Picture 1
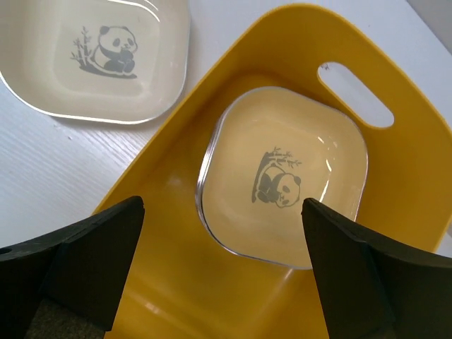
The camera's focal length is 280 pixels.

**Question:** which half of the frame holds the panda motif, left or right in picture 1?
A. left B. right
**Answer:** A. left

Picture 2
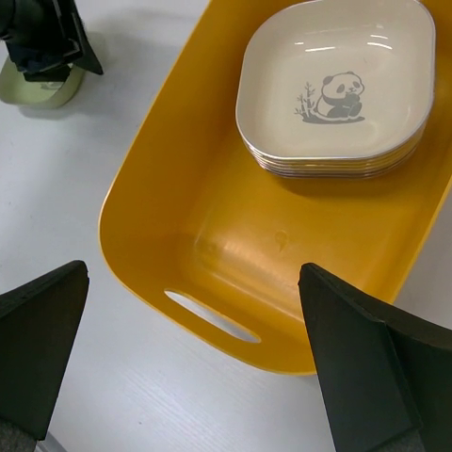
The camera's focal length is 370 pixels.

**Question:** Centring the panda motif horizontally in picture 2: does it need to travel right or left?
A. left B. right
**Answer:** A. left

